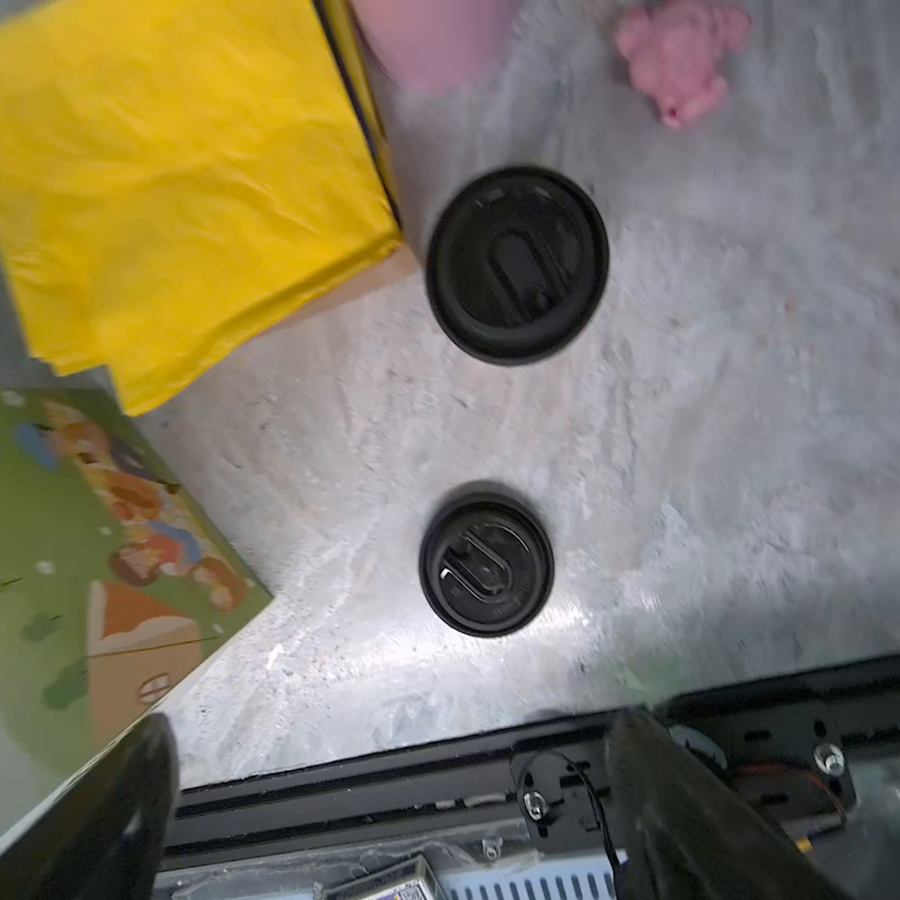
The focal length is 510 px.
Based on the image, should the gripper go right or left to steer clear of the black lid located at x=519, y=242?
left
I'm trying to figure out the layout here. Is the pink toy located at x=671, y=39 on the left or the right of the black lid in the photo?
right
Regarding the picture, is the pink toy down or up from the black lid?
up
